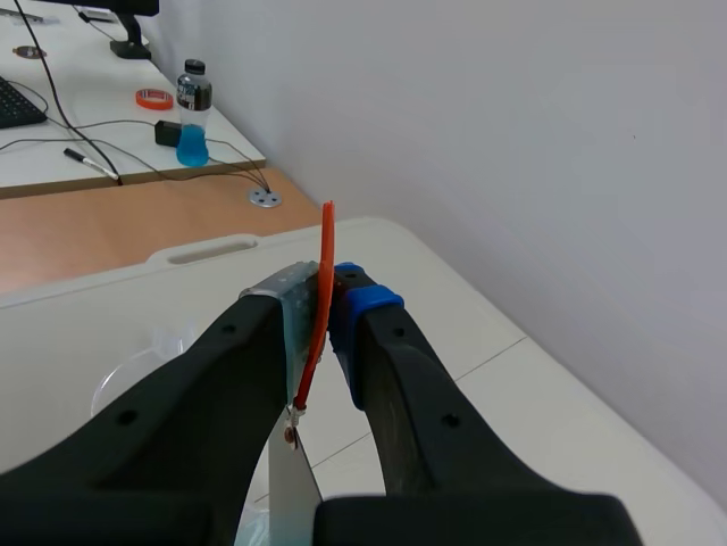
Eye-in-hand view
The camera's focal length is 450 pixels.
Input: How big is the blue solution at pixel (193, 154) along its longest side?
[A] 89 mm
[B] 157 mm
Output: [A] 89 mm
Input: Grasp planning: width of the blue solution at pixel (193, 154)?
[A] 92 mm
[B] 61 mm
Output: [B] 61 mm
